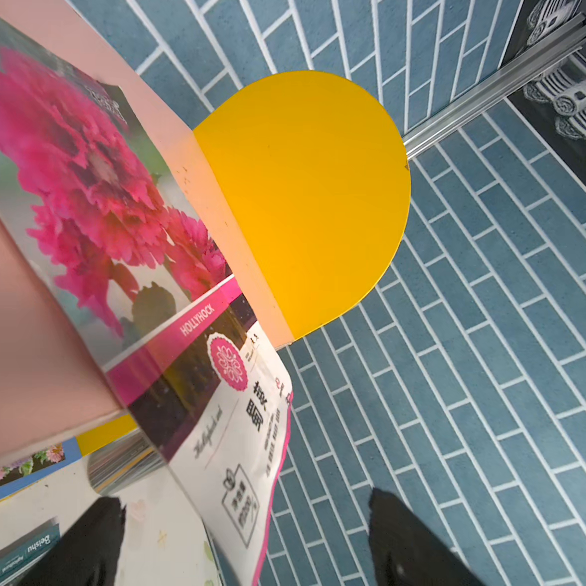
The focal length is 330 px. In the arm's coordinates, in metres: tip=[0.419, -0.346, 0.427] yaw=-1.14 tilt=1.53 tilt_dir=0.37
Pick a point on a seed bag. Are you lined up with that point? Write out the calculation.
Seed bag: pixel (97, 196)
Where the gripper would land if it went straight down: (235, 502)
Gap right in the image ≈ -0.081 m
Gap up in the image ≈ 0.061 m
Image right, in the arm's axes = (cos(yaw), sin(yaw)) = (cos(-1.14), sin(-1.14)) = (0.418, -0.909)
Image up, in the arm's axes = (-sin(yaw), cos(yaw)) = (0.909, 0.418)
Move = gap right · image right + gap up · image up = -0.081 · (0.418, -0.909) + 0.061 · (0.909, 0.418) = (0.022, 0.099) m
New position = tip + move = (0.419, -0.346) + (0.022, 0.099) = (0.441, -0.247) m
Distance to move = √(0.022² + 0.099²) = 0.101 m
Lined up (within 0.02 m)? 0.101 ≥ 0.02, so no
